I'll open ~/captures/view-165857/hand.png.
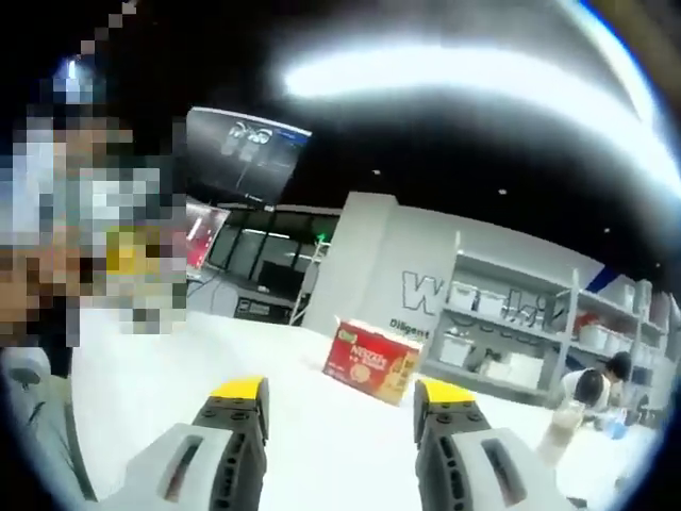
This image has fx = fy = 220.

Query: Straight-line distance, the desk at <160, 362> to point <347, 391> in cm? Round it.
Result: 45
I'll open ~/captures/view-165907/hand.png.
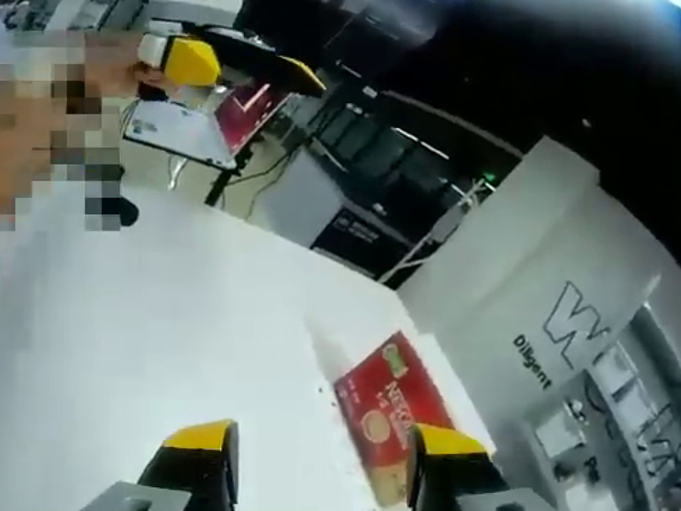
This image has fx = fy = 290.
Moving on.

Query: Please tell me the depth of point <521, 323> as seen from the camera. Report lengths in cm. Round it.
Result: 216
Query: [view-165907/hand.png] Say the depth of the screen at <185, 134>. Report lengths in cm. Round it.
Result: 57
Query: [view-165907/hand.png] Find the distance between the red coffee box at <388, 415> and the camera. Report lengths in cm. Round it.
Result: 39
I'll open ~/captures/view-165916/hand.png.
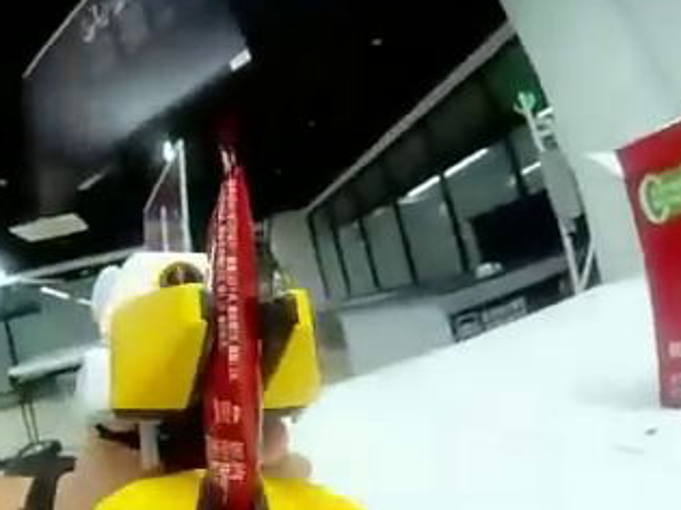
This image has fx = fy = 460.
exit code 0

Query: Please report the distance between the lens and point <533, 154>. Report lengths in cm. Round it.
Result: 337
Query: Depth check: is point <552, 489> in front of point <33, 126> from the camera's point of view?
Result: Yes.
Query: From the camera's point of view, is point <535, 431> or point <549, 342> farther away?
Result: point <549, 342>
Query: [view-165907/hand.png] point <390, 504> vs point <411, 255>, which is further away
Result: point <411, 255>
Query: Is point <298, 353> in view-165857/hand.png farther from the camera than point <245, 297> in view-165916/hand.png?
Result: Yes.
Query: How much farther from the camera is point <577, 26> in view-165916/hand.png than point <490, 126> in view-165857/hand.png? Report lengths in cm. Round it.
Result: 75
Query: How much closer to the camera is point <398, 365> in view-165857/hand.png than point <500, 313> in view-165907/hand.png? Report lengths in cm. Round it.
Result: 177
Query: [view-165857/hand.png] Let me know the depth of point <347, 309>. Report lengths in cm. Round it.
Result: 282
